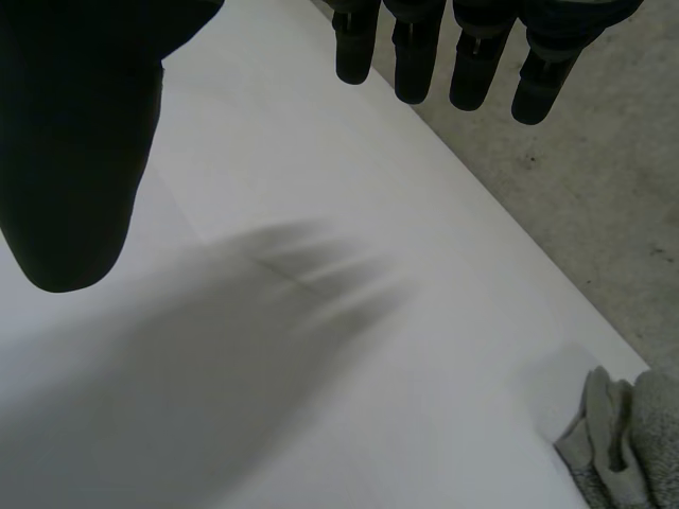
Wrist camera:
Given pixel (303, 97) and pixel (535, 423), the farther one from the lens is pixel (303, 97).
Along the camera's viewing axis, pixel (350, 227) is 31.4 centimetres out.
Relative to pixel (358, 259), pixel (491, 133) is further back by 34.7 centimetres.
The camera is separated from pixel (164, 491) by 13.6 centimetres.
Along the camera's viewing axis, pixel (598, 58) is 54.5 centimetres out.
